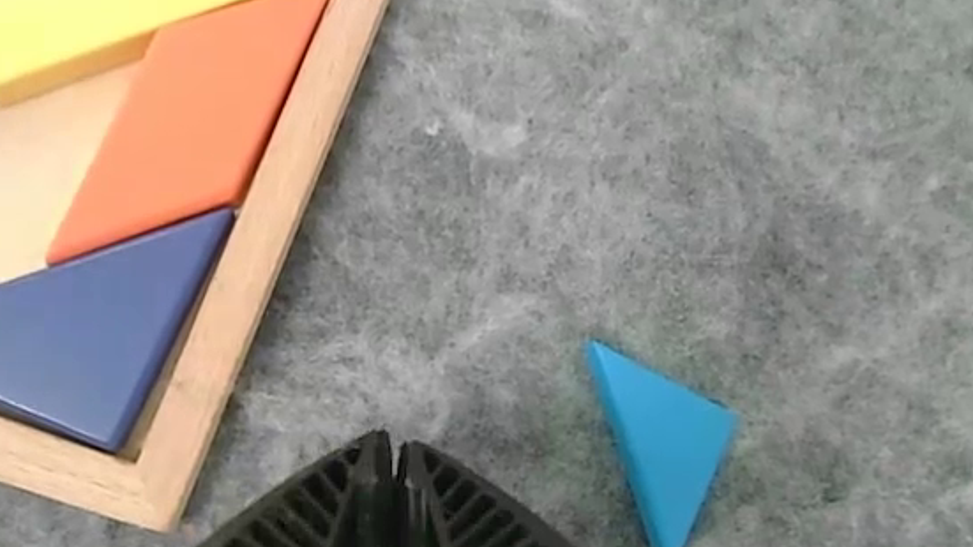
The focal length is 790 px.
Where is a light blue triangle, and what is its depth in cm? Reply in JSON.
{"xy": [661, 438], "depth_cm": 16.3}
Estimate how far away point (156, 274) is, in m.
0.146
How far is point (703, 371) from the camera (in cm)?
17.2
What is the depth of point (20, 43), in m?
0.144
